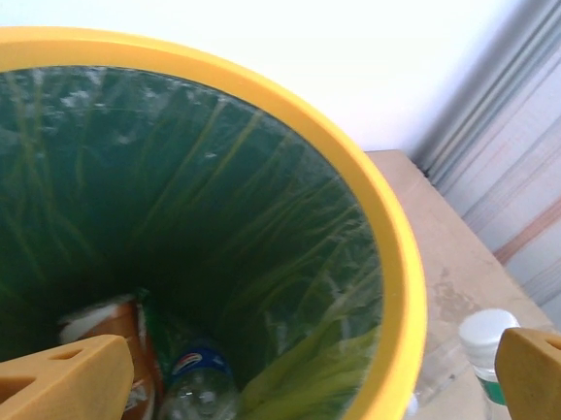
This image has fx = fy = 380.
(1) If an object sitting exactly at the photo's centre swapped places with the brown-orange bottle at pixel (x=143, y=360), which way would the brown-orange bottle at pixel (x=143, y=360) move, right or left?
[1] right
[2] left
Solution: 1
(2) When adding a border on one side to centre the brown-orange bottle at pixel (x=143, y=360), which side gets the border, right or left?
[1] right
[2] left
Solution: 2
